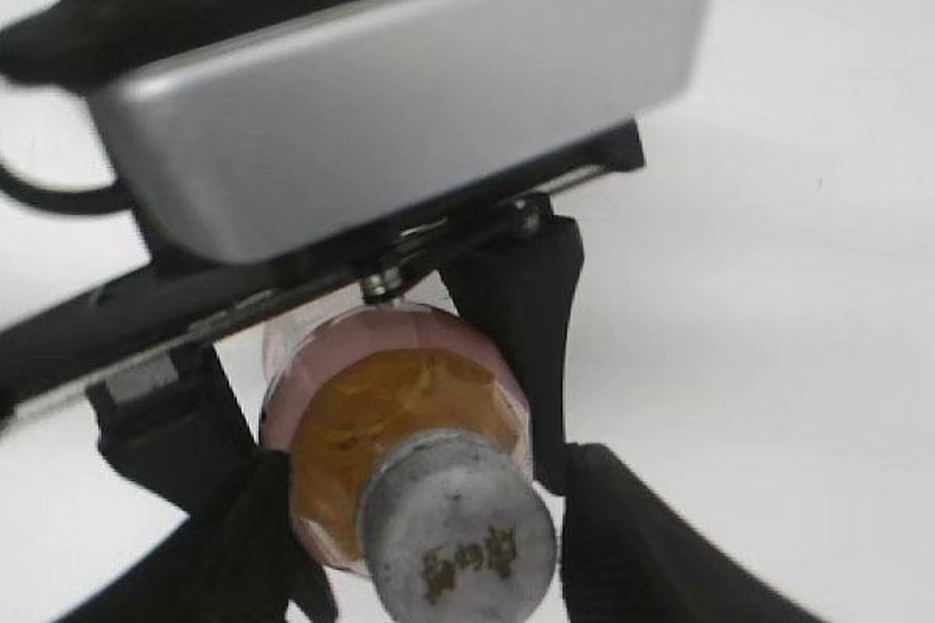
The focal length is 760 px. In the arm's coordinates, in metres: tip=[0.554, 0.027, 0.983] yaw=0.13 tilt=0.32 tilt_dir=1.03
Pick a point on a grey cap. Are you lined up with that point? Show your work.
Grey cap: at (458, 542)
Spot straight below the gripper: (432, 506)
Offset right in the picture ≈ 0.002 m
Offset up in the picture ≈ -0.002 m
Picture right, in the arm's axes = (cos(yaw), sin(yaw)) = (cos(0.13), sin(0.13)) = (0.992, 0.130)
Picture up, in the arm's axes = (-sin(yaw), cos(yaw)) = (-0.130, 0.992)
Move = offset right × picture right + offset up × picture up = 0.002 × (0.992, 0.130) + (-0.002) × (-0.130, 0.992) = (0.002, -0.002) m
New position = tip + move = (0.554, 0.027) + (0.002, -0.002) = (0.556, 0.025) m
Length of the move = √(0.002² + (-0.002)²) = 0.003 m
Lined up (within 0.02 m)? 0.003 < 0.02, so yes
